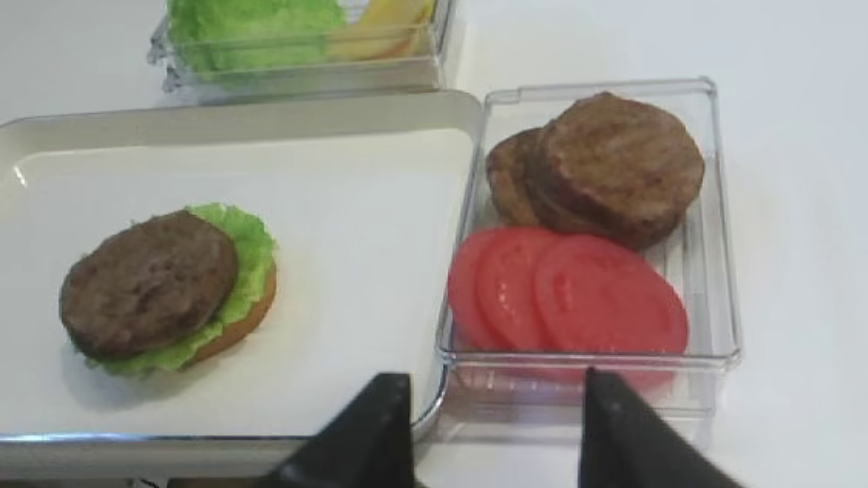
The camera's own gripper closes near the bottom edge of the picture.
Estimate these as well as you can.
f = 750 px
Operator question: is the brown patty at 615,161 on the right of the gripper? yes
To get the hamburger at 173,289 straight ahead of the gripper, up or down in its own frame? You'd move down.
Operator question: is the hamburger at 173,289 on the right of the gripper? no
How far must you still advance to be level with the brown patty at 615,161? Looks like 29.9 cm.
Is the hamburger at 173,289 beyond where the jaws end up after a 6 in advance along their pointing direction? yes
